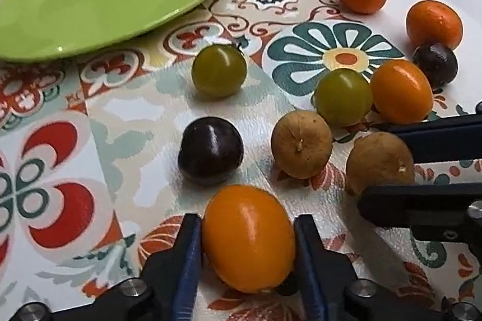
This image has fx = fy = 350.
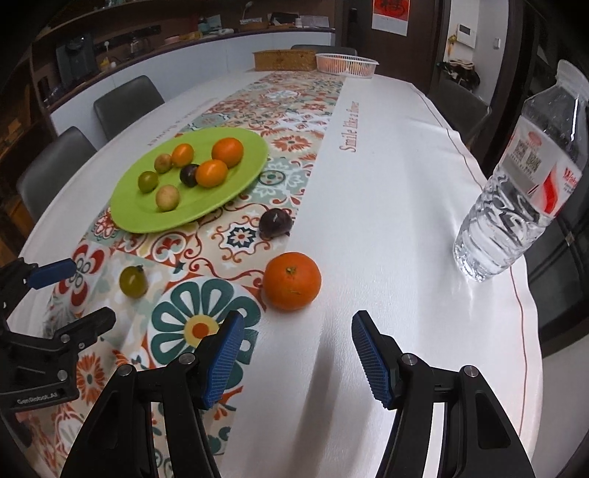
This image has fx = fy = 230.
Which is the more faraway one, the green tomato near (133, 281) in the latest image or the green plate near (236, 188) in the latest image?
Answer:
the green plate
